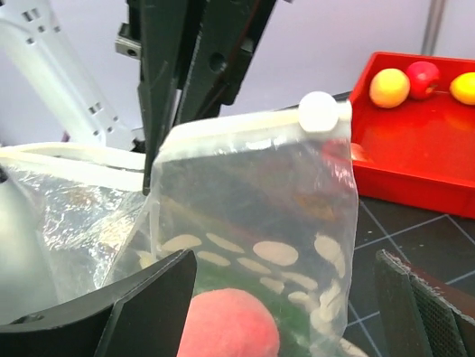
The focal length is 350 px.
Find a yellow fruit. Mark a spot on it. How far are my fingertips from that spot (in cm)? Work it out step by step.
Where the fingertips would meet: at (282, 259), depth ≈ 14.9 cm
Yellow fruit: at (471, 88), depth ≈ 73.4 cm
Ahead = object depth - fingertip depth = 73.4 - 14.9 = 58.5 cm
Right of the fingertips ≈ 38.5 cm
Down from the fingertips ≈ -28.7 cm
Total distance = sqrt(ahead^2 + right^2 + down^2) = sqrt(58.5^2 + 38.5^2 + (-28.7)^2) = 75.7 cm
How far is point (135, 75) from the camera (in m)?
0.71
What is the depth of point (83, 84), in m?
0.41
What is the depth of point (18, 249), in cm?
56.2
